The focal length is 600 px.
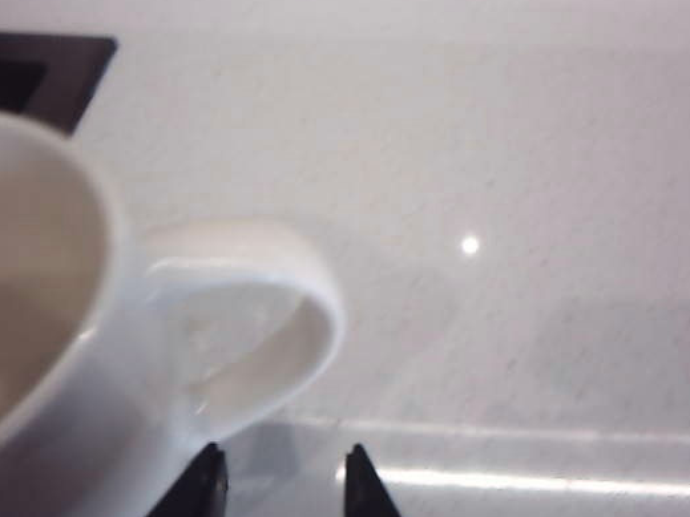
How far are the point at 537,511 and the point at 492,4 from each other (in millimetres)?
269

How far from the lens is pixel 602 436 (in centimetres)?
17.1

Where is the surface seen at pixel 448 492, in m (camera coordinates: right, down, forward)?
(0.027, 0.061, 0.160)

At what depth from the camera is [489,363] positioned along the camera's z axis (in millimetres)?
185

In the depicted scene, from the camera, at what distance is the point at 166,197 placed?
0.742 ft

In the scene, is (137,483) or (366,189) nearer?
(137,483)

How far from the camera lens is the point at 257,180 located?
0.766 ft

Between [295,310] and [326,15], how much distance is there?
0.628ft

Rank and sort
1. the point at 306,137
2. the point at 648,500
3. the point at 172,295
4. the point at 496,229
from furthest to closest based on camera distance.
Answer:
the point at 306,137
the point at 496,229
the point at 172,295
the point at 648,500

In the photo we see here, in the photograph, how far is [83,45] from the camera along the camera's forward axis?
11.19 inches

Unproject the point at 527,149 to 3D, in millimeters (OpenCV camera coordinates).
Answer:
(76, -45, 250)

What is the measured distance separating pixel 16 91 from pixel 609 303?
25.5cm

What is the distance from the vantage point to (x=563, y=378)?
182mm

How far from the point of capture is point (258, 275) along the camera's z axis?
0.653 ft

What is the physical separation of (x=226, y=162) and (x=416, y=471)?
0.453ft

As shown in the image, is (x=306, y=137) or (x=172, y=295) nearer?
(x=172, y=295)

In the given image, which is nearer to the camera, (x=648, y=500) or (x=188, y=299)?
(x=648, y=500)

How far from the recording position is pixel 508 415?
0.174 metres

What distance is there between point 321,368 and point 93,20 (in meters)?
0.233

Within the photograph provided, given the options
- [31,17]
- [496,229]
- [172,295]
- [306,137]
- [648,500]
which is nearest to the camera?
[648,500]

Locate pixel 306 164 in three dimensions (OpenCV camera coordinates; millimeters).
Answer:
(-15, -38, 241)

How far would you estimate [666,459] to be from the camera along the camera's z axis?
167 mm

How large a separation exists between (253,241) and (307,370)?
0.054m
